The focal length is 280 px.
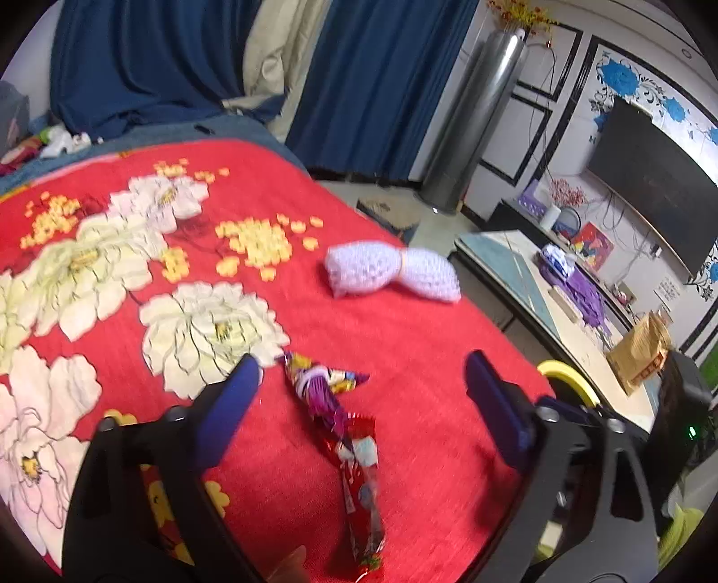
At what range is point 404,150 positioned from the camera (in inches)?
79.61

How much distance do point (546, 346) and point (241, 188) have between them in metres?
0.85

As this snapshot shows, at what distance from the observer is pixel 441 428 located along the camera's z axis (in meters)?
0.18

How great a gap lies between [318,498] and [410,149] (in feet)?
7.63

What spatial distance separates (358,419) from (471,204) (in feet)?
8.61

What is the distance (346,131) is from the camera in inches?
66.83

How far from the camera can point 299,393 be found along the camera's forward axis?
0.504 ft

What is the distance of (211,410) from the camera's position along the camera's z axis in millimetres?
70

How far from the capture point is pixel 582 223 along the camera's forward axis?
1.57m

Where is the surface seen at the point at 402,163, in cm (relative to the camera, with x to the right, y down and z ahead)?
(36.2, -100.9, 212.2)

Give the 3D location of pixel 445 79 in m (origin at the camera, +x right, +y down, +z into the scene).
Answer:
(0.678, -1.613, 1.638)

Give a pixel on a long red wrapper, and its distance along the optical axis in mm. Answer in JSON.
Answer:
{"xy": [362, 484], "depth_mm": 121}

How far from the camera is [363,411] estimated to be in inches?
6.92

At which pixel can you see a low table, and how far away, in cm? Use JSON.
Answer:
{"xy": [540, 293], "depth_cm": 80.1}

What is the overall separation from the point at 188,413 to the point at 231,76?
63.55 inches

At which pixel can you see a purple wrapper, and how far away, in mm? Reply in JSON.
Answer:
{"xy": [321, 390], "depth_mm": 143}

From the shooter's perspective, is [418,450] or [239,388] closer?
[239,388]

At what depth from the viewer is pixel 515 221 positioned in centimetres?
169.6

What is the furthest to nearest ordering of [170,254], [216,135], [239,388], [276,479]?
1. [216,135]
2. [170,254]
3. [276,479]
4. [239,388]

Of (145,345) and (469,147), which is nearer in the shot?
(145,345)

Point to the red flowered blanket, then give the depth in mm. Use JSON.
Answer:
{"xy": [404, 341], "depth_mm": 241}
